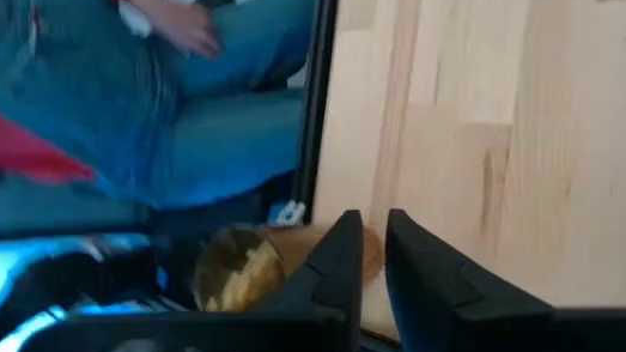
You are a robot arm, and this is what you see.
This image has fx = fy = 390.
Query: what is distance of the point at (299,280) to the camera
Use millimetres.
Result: approx. 66 millimetres
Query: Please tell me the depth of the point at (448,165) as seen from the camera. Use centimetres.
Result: approx. 33.6 centimetres
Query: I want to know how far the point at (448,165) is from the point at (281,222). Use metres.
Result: approx. 0.192 metres
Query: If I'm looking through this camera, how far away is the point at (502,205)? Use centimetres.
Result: approx. 30.9 centimetres
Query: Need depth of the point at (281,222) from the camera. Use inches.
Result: approx. 17.1 inches
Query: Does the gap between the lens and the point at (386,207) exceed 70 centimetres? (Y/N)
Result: N
